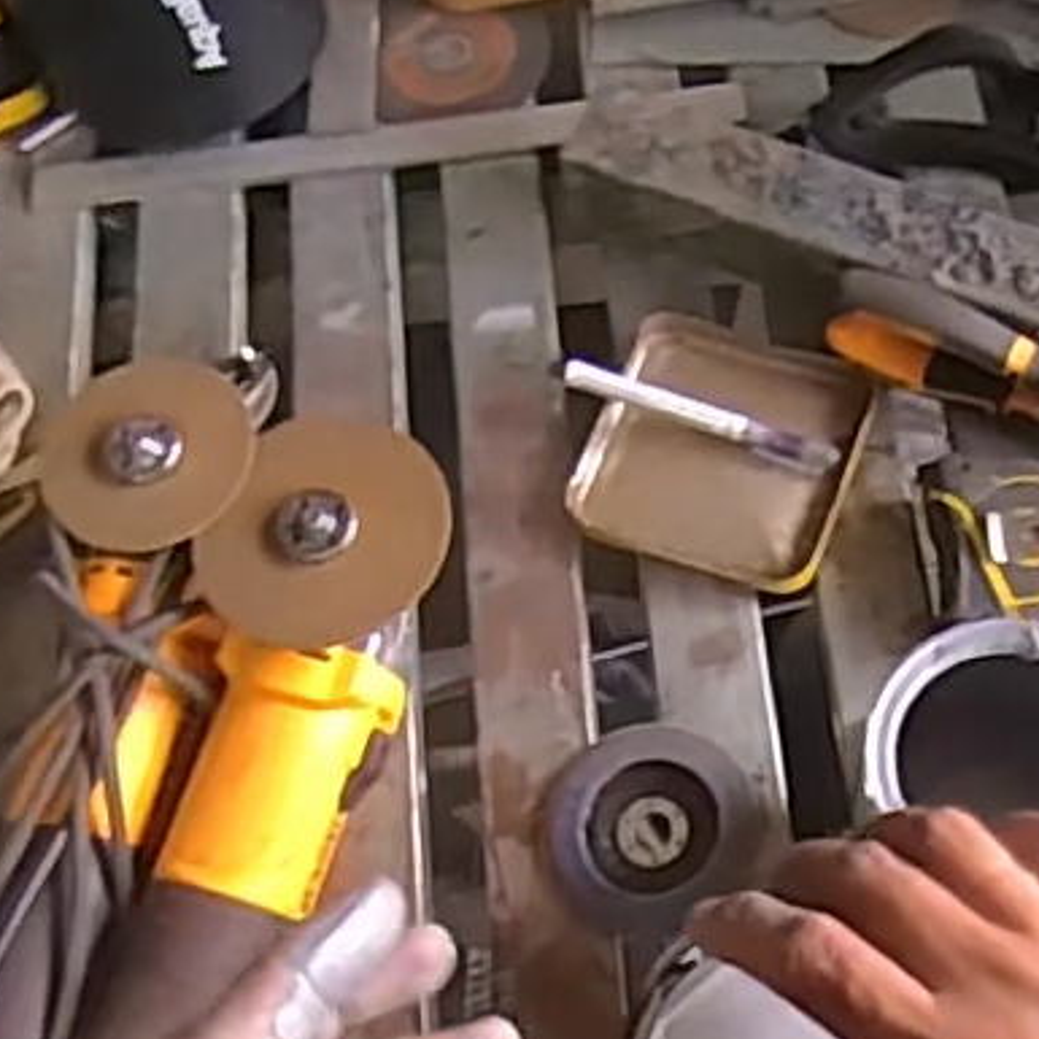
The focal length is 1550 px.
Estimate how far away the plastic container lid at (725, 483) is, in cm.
70.6
